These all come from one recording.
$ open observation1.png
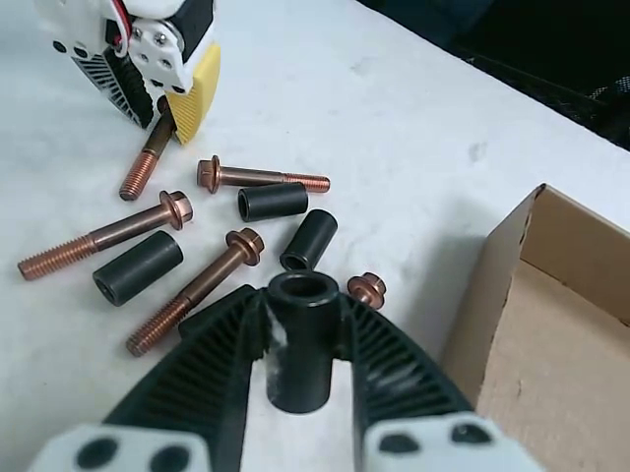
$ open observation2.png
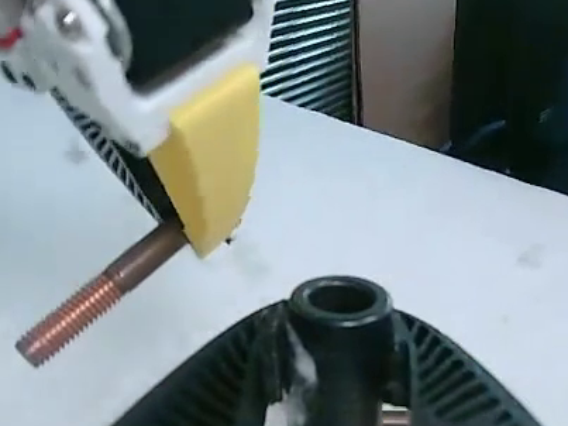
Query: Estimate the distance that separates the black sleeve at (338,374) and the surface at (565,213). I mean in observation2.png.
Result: 36.1 cm
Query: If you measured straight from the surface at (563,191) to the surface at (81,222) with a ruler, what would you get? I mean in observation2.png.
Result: 35.7 cm
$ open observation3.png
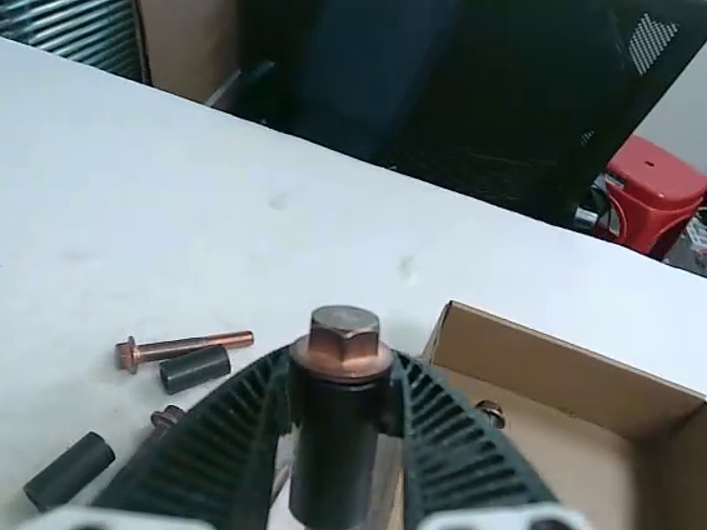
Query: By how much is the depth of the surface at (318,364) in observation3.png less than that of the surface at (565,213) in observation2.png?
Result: 31.2 cm
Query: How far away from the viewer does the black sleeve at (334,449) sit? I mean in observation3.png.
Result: 11.6 cm
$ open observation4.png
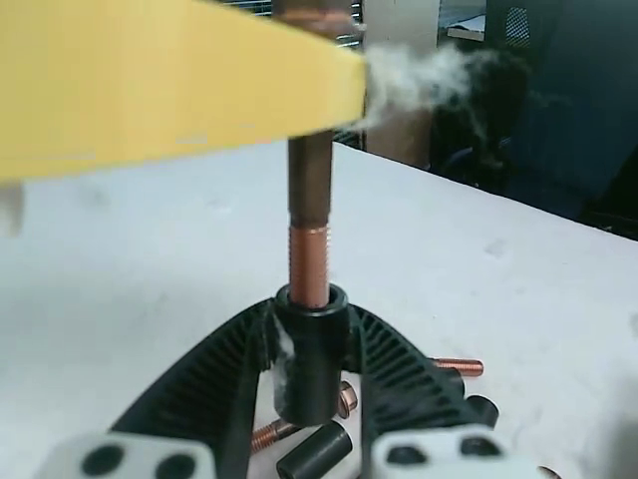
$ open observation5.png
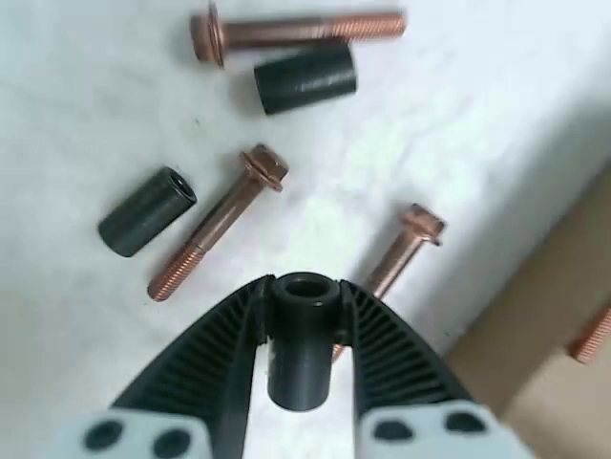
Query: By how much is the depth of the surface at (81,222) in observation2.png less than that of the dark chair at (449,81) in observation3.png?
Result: 21.2 cm
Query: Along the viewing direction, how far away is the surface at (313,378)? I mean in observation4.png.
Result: 12.0 cm
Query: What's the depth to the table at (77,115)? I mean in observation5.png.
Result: 15.9 cm
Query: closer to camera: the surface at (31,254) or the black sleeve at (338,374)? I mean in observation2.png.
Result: the black sleeve at (338,374)
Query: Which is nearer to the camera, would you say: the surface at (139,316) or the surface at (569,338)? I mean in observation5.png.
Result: the surface at (569,338)
